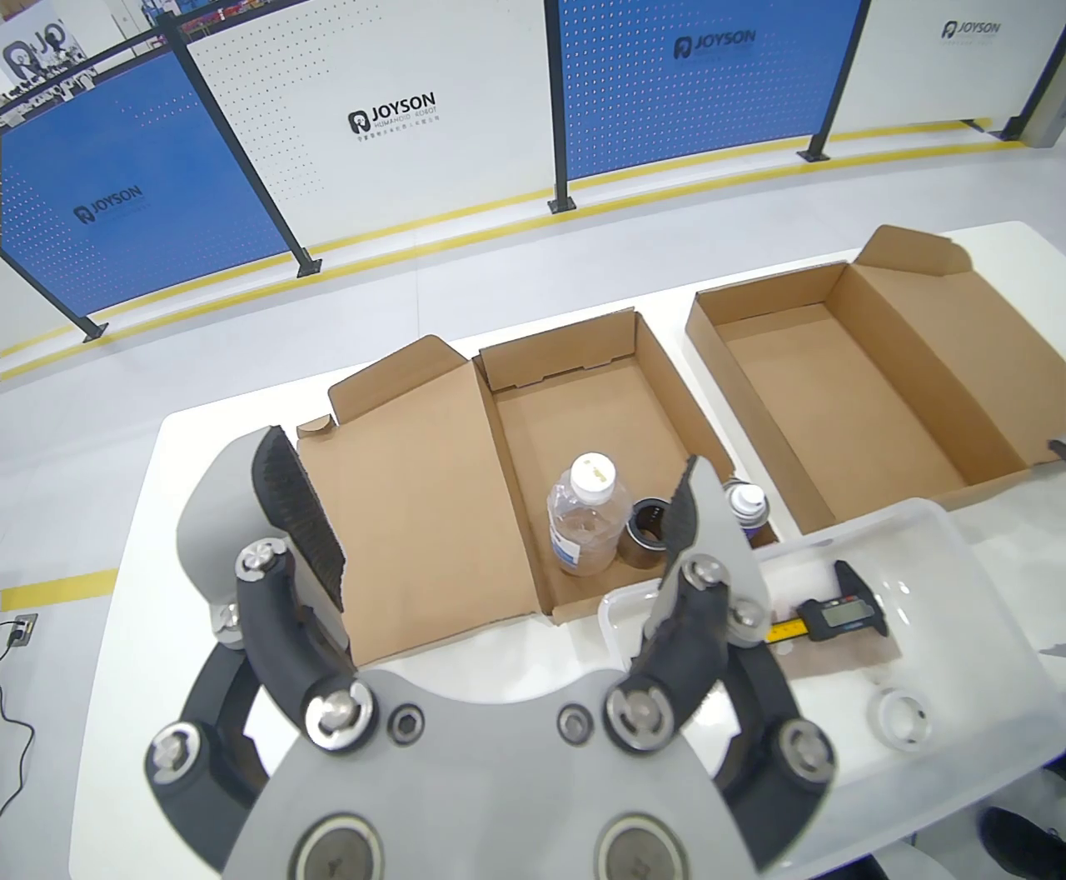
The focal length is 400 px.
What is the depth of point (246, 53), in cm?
146.5
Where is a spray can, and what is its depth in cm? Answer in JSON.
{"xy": [745, 499], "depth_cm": 31.4}
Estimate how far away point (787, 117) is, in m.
2.001
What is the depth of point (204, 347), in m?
2.009
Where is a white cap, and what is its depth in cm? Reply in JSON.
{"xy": [594, 472], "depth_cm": 27.2}
